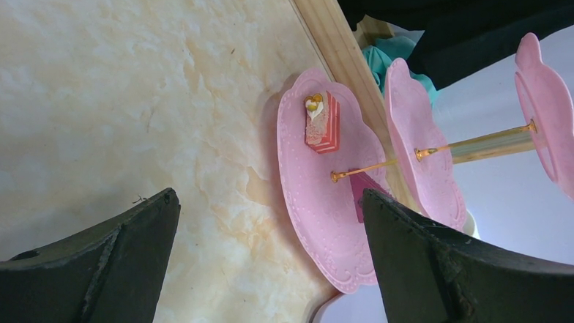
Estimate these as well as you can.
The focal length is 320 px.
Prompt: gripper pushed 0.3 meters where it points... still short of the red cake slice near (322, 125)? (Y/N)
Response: N

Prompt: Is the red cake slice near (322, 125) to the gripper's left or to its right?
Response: right

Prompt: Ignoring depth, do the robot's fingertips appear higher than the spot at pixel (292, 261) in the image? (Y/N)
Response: Y

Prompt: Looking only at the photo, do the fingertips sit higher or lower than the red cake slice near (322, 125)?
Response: lower

